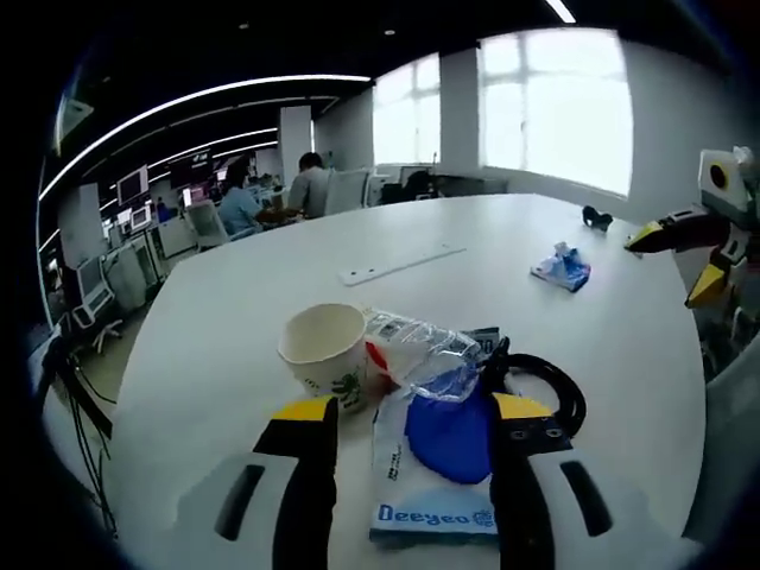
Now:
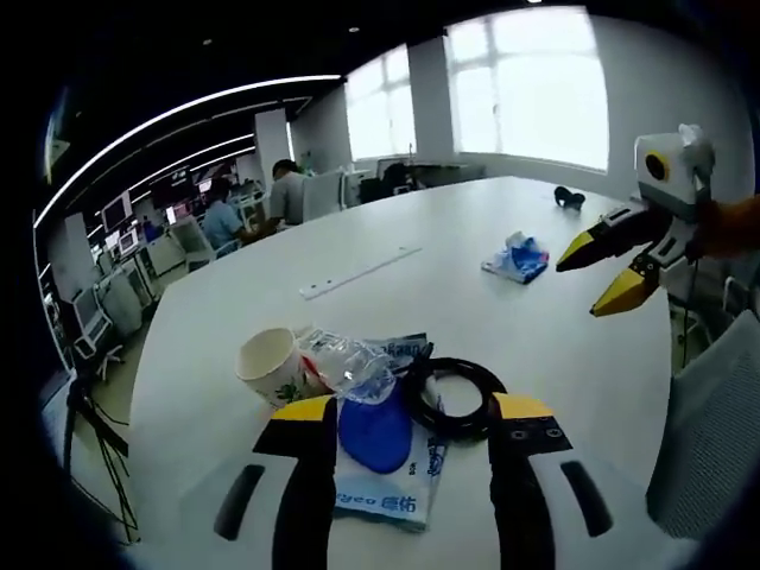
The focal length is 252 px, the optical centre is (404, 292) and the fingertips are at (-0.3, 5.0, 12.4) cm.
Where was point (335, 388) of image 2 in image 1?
[401, 383]
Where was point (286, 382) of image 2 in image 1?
[349, 372]
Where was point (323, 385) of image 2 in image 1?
[385, 378]
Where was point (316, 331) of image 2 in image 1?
[380, 315]
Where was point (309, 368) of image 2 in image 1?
[372, 357]
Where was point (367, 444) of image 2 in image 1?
[447, 450]
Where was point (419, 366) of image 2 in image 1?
[499, 361]
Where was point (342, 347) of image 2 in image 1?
[423, 332]
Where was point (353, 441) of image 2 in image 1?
[426, 445]
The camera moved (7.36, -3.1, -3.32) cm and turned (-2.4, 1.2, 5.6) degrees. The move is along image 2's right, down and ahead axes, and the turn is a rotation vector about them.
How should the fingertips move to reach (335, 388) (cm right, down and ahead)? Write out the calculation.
In image 1: (401, 383)
Lens distortion: too large to triangulate
Depth by eye ≈ 23.4 cm
Right of the camera ≈ -7.0 cm
Down from the camera ≈ 9.7 cm
From the fingertips = (right, down, depth) − fingertips = (-7.0, 9.7, 23.4) − (-0.3, 5.0, 12.4) = (-6.7, 4.7, 11.0) cm
Between the fingers? no
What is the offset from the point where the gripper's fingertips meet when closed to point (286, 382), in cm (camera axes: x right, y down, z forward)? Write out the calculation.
In image 1: (349, 372)
Lens distortion: too large to triangulate
Depth by eye ≈ 21.2 cm
Right of the camera ≈ -11.4 cm
Down from the camera ≈ 8.7 cm
From the fingertips = (right, down, depth) − fingertips = (-11.4, 8.7, 21.2) − (-0.3, 5.0, 12.4) = (-11.1, 3.7, 8.8) cm
Between the fingers? no
